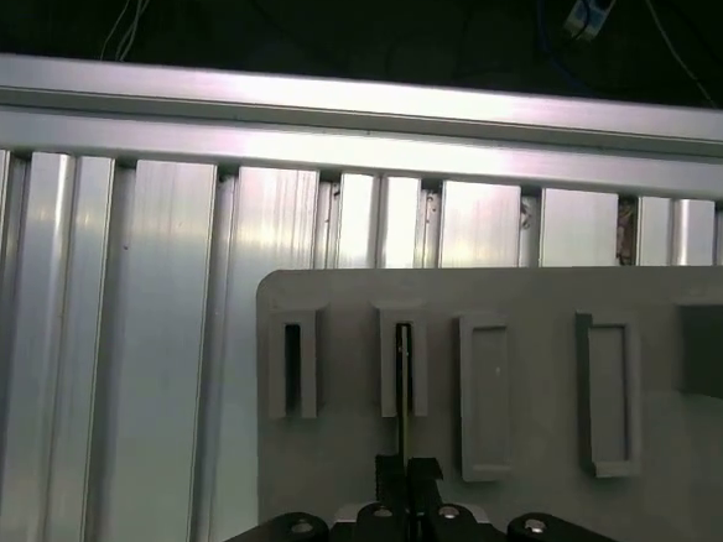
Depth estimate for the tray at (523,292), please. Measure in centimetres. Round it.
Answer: Approx. 18 centimetres
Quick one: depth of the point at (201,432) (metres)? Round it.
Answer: Approx. 0.19 metres
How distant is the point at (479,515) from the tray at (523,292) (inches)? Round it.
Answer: Approx. 4 inches
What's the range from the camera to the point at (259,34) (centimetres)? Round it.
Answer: Approx. 104 centimetres
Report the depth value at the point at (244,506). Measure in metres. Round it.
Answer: Approx. 0.18 metres
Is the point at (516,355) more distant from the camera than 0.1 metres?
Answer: Yes
